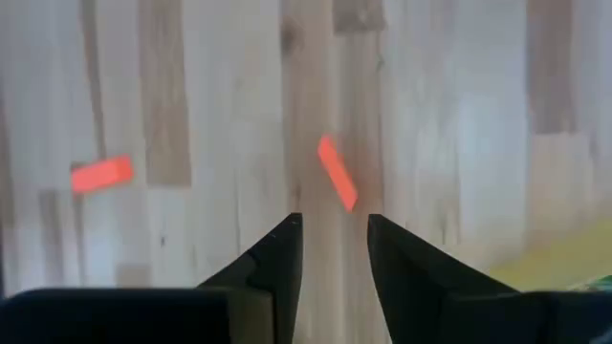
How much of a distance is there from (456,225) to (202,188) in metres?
0.209

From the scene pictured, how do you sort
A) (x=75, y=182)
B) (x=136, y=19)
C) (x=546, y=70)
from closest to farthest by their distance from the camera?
(x=546, y=70) → (x=136, y=19) → (x=75, y=182)

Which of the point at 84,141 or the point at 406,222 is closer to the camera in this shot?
the point at 406,222

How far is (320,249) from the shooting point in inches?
9.93

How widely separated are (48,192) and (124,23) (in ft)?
0.608

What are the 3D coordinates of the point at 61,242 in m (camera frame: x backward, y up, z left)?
(-0.310, -0.069, 0.247)

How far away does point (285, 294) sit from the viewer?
0.072 metres

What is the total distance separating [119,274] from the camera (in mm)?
297

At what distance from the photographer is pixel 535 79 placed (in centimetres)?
21.2

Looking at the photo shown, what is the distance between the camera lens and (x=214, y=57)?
263 mm

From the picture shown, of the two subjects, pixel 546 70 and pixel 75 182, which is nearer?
pixel 546 70

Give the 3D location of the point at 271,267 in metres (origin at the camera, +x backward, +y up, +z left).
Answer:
(-0.068, -0.020, 0.008)

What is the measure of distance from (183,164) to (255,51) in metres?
0.117

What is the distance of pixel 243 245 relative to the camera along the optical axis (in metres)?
0.267

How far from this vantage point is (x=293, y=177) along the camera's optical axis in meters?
0.254

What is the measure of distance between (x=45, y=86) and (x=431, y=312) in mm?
390

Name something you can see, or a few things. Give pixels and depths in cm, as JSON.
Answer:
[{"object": "stick", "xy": [337, 172], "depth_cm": 24.6}]

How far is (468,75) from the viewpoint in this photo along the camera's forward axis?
22.1 cm
